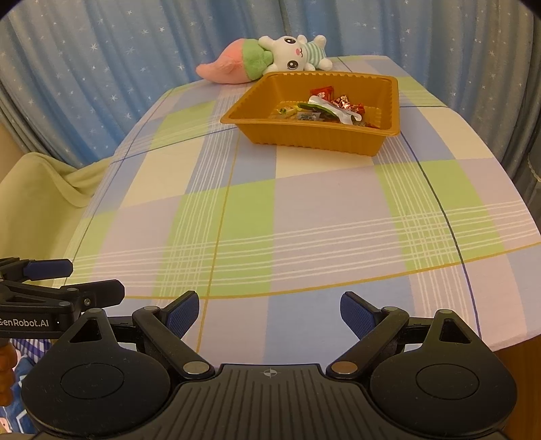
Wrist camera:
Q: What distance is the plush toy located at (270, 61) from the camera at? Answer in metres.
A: 0.562
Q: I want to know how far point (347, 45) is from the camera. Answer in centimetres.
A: 66.7
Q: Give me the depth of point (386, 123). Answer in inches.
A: 13.2
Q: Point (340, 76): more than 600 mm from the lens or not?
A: No
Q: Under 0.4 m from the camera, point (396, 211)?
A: Yes
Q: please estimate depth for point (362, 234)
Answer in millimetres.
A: 278
